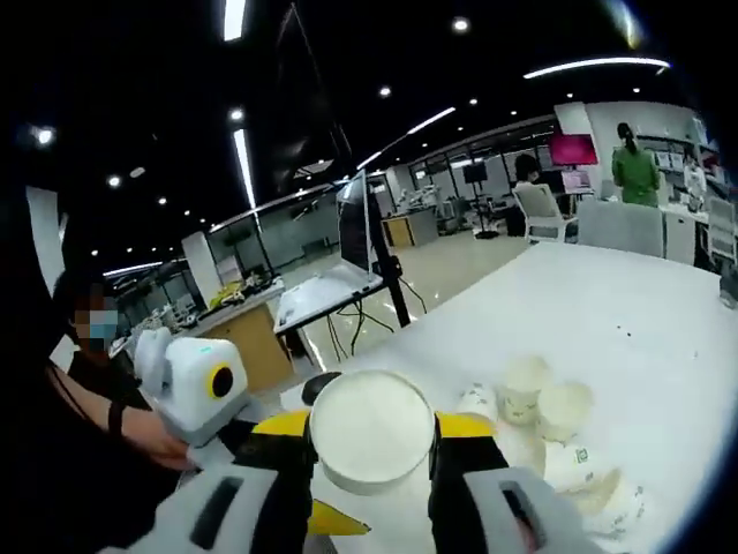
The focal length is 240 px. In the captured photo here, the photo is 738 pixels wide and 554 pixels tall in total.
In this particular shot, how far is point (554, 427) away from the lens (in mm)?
171

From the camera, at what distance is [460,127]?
389.2cm

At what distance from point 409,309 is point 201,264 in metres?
4.31

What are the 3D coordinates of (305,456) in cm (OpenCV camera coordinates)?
(-2.4, 5.8, 7.3)

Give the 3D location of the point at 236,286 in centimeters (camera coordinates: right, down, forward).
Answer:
(-117.5, -9.0, 191.5)

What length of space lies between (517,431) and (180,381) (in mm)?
377

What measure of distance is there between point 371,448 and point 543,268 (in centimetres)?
85.2

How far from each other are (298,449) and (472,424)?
7.3cm

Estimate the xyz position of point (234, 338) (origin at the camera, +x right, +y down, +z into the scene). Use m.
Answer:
(-0.987, 0.304, 1.557)

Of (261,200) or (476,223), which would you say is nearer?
(476,223)

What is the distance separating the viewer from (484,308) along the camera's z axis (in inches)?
22.86

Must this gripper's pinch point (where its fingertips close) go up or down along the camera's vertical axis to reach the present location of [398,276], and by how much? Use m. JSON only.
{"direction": "up", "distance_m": 0.115}

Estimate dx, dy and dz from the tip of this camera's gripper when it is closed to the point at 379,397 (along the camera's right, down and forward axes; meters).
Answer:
(-0.007, -0.014, -0.033)

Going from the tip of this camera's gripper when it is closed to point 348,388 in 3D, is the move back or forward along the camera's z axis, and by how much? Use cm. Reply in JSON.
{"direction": "back", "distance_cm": 2.9}

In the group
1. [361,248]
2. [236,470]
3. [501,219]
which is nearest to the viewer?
[236,470]

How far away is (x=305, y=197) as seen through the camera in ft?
16.59

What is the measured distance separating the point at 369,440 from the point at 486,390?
0.858 feet

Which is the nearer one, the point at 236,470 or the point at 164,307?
the point at 236,470

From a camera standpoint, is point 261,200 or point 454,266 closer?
point 454,266

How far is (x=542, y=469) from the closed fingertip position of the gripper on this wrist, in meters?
0.20

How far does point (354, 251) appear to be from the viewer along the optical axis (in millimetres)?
630

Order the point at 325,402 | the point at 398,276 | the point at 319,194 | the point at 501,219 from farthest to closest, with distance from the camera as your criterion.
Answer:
the point at 319,194 → the point at 501,219 → the point at 398,276 → the point at 325,402

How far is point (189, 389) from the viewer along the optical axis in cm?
11.5

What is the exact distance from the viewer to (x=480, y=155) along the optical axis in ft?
13.58

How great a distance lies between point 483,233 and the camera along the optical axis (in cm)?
373.6

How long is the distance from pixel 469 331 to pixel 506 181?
489.2 cm

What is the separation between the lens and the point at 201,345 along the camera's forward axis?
14.1cm
